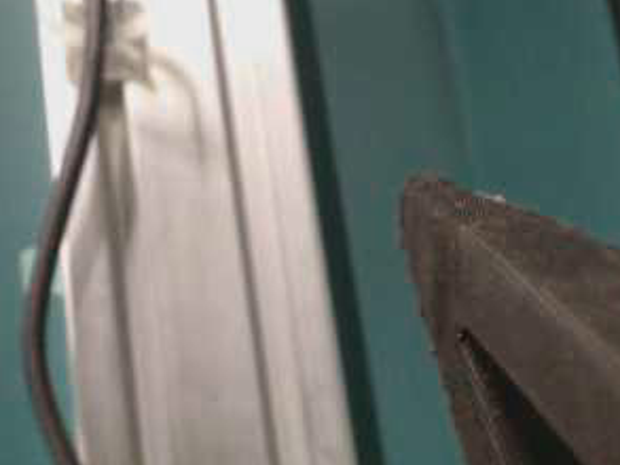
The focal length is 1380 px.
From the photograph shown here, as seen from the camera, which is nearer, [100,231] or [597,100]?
[100,231]

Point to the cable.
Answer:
[39, 320]

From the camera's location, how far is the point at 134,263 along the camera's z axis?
0.314 metres

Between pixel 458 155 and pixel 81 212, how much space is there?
0.099m

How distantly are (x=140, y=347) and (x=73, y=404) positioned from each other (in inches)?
1.20

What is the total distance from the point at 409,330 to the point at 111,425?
79 mm

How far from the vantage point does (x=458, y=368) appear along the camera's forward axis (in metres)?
0.139

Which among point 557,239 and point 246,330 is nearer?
point 557,239

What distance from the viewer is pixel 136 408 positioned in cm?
30.4

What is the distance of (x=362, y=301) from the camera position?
339mm

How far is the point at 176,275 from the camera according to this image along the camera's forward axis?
0.314m

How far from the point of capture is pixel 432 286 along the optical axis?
0.469 feet

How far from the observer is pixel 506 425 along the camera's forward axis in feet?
0.425

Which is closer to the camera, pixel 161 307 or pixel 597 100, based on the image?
pixel 161 307

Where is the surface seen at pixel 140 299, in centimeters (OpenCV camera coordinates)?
(-3.8, 1.5, 31.2)

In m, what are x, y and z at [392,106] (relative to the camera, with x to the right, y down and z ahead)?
(0.021, -0.032, 0.356)

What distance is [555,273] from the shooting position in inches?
4.41
